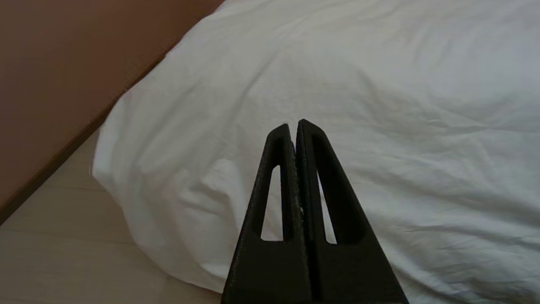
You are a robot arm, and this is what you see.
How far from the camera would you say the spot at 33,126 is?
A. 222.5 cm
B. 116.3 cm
B. 116.3 cm
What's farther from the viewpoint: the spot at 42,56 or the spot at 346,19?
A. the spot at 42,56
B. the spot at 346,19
A. the spot at 42,56
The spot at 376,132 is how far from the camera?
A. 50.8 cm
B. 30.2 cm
A. 50.8 cm
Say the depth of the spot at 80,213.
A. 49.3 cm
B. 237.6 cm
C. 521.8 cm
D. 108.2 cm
D. 108.2 cm
